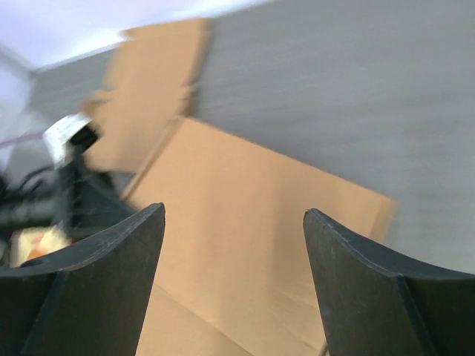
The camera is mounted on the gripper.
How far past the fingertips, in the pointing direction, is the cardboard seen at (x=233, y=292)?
0.009 m
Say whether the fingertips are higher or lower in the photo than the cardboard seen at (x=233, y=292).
higher
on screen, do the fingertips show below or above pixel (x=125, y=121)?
below
